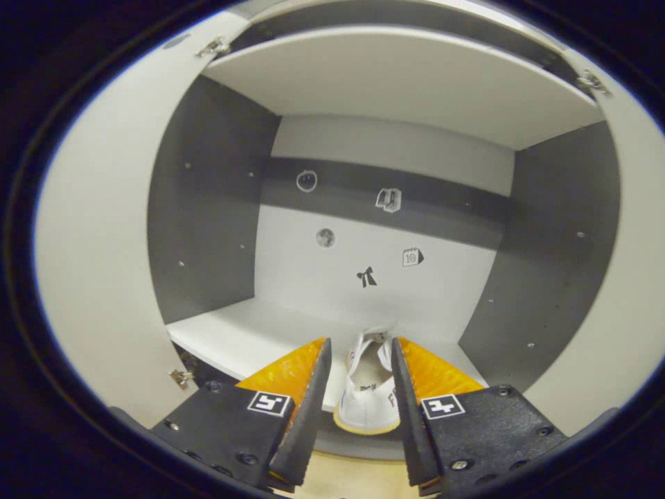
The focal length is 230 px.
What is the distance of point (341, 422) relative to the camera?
145 millimetres

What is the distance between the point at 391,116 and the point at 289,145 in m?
0.22

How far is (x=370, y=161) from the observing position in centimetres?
38.2

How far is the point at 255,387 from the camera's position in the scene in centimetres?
7.9

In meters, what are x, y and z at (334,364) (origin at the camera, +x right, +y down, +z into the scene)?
(-0.002, 0.195, 0.294)

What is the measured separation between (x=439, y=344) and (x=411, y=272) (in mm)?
195

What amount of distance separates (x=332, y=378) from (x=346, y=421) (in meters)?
0.12

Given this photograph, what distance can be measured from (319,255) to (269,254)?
4.81 inches

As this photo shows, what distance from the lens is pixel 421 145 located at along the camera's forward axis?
1.136ft

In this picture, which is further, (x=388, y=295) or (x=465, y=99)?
(x=388, y=295)

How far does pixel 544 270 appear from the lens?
0.18m

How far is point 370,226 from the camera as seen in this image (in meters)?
0.41

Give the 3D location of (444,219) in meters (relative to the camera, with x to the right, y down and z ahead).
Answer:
(0.200, -0.063, 0.360)

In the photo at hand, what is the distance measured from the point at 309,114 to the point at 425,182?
0.937 ft

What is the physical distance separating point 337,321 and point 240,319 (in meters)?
0.21

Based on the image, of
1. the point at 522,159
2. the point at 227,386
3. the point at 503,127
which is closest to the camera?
the point at 227,386

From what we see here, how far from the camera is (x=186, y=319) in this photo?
0.30 metres

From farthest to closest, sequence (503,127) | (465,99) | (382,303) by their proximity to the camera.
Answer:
1. (382,303)
2. (503,127)
3. (465,99)

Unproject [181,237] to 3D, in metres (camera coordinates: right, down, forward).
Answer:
(-0.226, -0.021, 0.274)

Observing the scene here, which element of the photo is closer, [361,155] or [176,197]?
[176,197]

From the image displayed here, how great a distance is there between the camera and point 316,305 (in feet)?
1.56

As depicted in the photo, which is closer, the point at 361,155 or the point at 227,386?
the point at 227,386

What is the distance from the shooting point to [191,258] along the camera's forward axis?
0.998 ft
